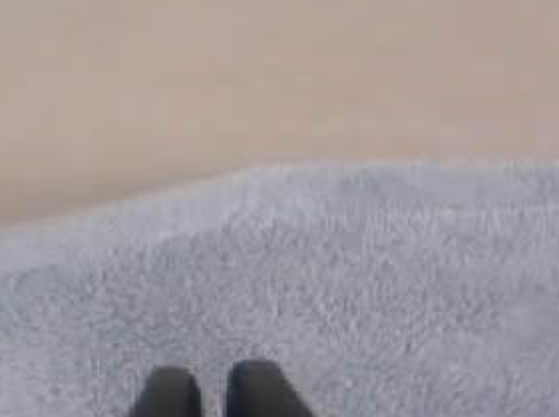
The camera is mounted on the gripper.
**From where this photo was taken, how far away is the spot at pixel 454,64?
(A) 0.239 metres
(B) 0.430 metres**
(B)

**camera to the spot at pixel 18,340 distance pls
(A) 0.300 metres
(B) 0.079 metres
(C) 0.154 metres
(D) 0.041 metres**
(A)

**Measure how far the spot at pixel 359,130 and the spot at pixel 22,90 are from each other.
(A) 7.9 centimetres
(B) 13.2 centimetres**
(B)

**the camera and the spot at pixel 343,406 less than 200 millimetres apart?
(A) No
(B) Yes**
(A)

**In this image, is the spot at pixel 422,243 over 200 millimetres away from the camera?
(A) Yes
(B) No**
(A)

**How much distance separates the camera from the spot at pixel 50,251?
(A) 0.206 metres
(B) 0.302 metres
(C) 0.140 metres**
(B)

